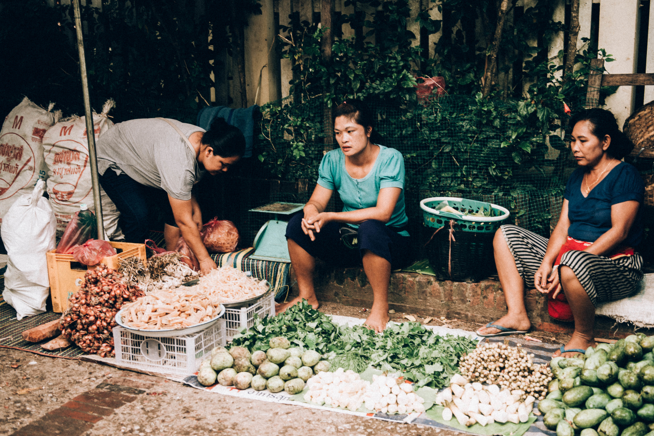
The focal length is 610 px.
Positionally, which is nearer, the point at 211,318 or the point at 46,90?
the point at 211,318

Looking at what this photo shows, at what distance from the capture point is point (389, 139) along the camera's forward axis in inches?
195

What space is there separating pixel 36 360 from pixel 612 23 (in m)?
4.85

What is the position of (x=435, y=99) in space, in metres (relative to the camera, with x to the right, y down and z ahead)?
(0.86, -0.93, 4.80)

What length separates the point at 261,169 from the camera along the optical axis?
5410mm

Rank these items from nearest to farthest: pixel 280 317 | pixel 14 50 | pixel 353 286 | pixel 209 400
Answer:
1. pixel 209 400
2. pixel 280 317
3. pixel 353 286
4. pixel 14 50

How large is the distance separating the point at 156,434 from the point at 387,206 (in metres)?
2.11

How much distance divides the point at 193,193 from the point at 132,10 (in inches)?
92.6

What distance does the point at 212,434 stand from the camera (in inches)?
118

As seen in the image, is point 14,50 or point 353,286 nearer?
point 353,286

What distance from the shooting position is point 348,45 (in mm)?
5269

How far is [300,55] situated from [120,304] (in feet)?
8.97

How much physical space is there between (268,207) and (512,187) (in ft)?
6.32

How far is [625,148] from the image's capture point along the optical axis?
3.93m

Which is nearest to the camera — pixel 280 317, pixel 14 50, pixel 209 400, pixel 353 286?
pixel 209 400

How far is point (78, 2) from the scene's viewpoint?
440 cm

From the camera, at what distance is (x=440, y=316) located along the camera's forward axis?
4561mm

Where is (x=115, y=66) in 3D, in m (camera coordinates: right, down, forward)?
(-2.08, -1.49, 6.02)

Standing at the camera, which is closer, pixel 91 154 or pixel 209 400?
pixel 209 400

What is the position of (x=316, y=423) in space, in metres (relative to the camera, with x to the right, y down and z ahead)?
(-0.05, 1.04, 3.08)

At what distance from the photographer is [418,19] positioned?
16.9ft

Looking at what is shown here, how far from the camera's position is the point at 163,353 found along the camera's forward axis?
3.70 metres

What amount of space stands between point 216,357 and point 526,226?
2.55 m
